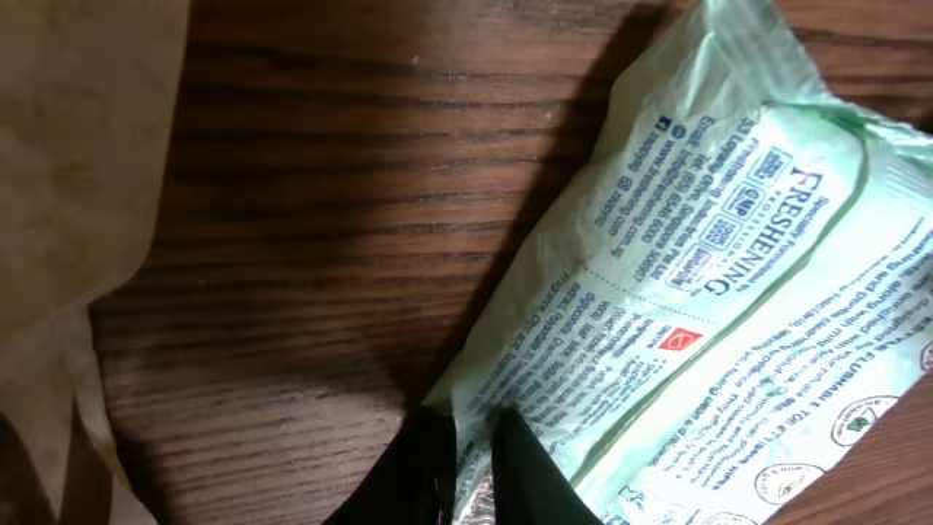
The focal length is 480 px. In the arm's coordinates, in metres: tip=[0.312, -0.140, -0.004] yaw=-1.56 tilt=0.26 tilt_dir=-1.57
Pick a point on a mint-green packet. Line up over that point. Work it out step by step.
Mint-green packet: at (701, 336)
Where the gripper would land: (461, 426)
Offset right in the picture ≈ 0.049 m
Offset up in the picture ≈ 0.016 m
Picture right, in the arm's axes = (cos(yaw), sin(yaw)) = (cos(-1.56), sin(-1.56)) = (0.011, -1.000)
Picture up, in the arm's axes = (-sin(yaw), cos(yaw)) = (1.000, 0.011)
Move = offset right * picture right + offset up * picture up = 0.049 * (0.011, -1.000) + 0.016 * (1.000, 0.011) = (0.017, -0.049) m
New position = tip + move = (0.312, -0.140) + (0.017, -0.049) = (0.329, -0.189) m
Length of the move = sqrt(0.017^2 + (-0.049)^2) = 0.052 m
Lined up to begin with (within 0.02 m)? 0.052 >= 0.02, so no
